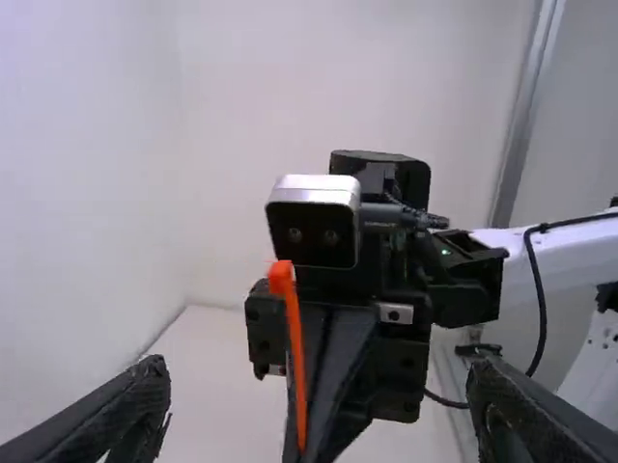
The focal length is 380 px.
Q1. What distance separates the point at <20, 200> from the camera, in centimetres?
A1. 52.4

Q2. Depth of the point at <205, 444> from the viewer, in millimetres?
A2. 646

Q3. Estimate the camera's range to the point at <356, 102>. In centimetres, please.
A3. 86.1

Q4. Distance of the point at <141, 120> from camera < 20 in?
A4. nope

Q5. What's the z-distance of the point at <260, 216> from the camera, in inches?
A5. 38.5

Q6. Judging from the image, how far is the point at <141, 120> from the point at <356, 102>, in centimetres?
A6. 47.2

